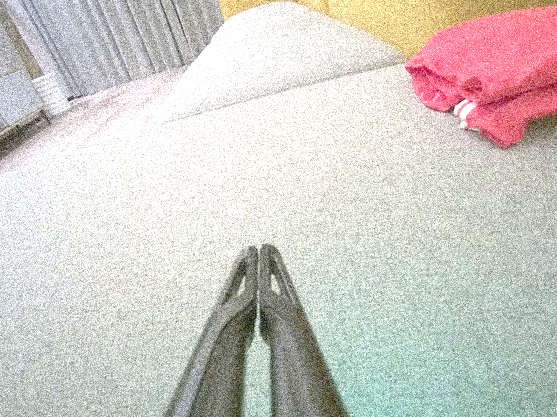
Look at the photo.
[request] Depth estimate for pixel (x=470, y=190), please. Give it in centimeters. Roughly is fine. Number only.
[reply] 20
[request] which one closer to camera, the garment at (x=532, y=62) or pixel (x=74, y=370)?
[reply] pixel (x=74, y=370)
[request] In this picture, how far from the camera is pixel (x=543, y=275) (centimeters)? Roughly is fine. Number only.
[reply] 15
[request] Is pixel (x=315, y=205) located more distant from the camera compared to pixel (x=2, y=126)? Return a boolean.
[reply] False
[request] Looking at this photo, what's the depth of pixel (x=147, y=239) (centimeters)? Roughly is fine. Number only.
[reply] 22
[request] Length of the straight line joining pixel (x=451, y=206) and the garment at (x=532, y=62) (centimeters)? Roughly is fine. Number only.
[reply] 12
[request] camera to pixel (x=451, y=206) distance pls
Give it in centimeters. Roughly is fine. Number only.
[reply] 19
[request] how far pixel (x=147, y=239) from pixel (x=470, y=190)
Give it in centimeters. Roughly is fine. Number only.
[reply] 21
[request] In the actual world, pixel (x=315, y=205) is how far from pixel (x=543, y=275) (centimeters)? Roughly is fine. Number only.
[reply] 12
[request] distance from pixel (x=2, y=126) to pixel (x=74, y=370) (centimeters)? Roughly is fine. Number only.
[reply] 293
